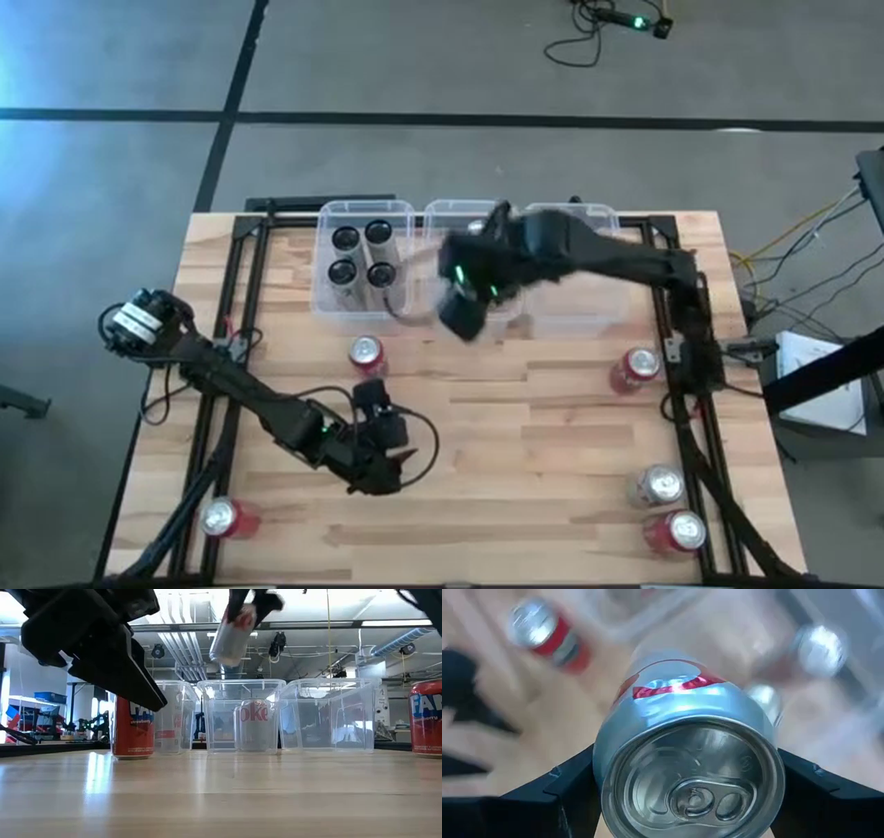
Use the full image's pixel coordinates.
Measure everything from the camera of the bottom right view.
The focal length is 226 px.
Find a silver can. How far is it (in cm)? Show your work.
Position in the image: (691, 755)
Edges: (595, 742), (775, 742)
Size in the image = 775 − 595 = 180 px
Real size ≈ 6.2 cm
Distance from the camera = focal length × real size / size in the image = 226 × 6.2 / 180 = 7.8 cm
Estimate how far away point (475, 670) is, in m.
0.218
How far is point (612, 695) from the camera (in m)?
0.364
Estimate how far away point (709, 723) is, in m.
0.070
